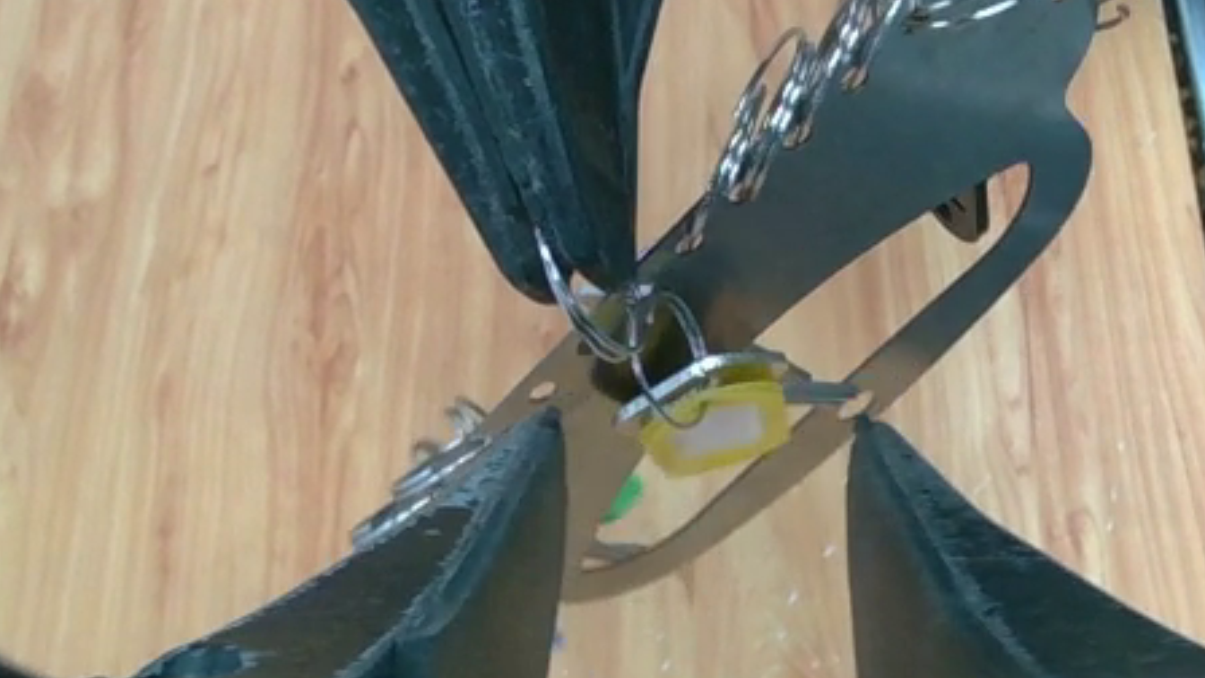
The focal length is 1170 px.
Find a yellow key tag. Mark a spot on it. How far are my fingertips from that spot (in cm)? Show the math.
Where the fingertips would meet: pixel (706, 441), depth: about 14.9 cm
Yellow key tag: pixel (732, 412), depth: about 16.0 cm
Ahead = object depth - fingertip depth = 16.0 - 14.9 = 1.1 cm
Right of the fingertips: about 0.3 cm
Down from the fingertips: about -0.3 cm
Total distance = sqrt(ahead^2 + right^2 + down^2) = sqrt(1.1^2 + 0.3^2 + (-0.3)^2) = 1.2 cm
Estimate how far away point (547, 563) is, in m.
0.128
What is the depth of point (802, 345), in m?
0.453
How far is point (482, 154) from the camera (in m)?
0.136
